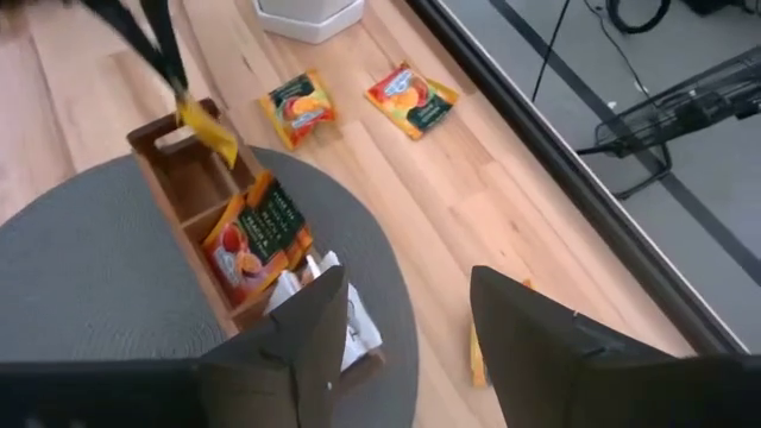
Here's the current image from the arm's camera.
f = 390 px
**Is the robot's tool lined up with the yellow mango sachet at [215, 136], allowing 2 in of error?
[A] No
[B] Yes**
A

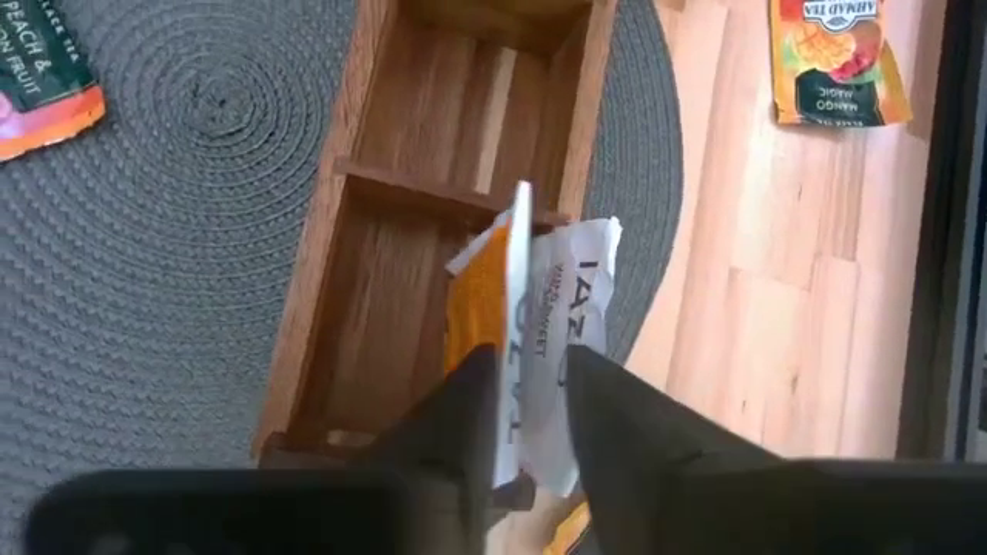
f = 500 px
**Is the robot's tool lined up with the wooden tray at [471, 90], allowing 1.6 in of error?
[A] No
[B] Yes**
A

